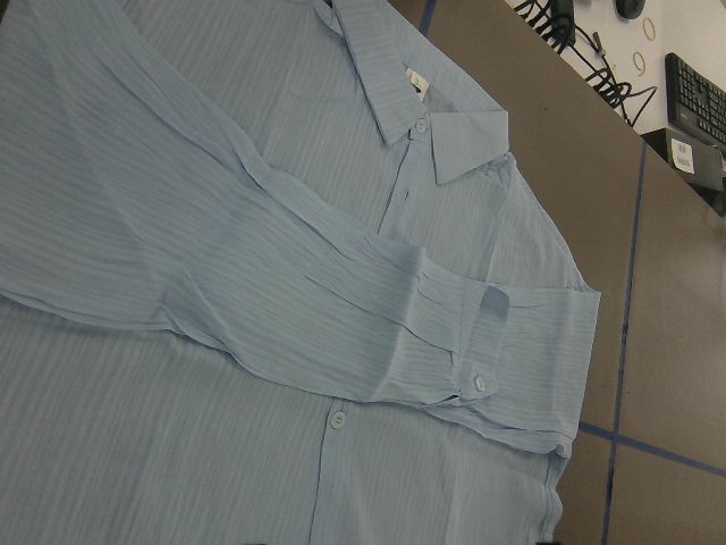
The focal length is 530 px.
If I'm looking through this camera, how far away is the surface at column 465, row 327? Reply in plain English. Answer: It's roughly 18.7 inches from the lens.
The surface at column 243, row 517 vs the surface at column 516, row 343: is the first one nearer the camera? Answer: yes
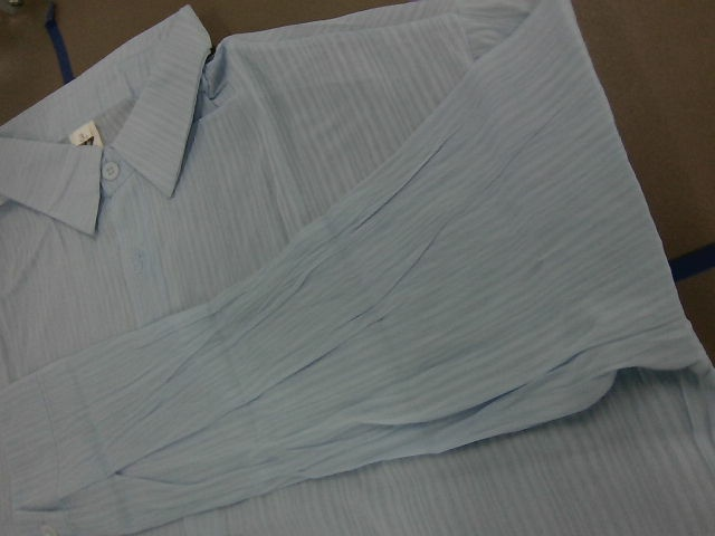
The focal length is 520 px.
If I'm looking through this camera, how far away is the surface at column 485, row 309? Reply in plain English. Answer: It's roughly 10.1 inches from the lens.
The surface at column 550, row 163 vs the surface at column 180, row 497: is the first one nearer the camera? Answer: yes
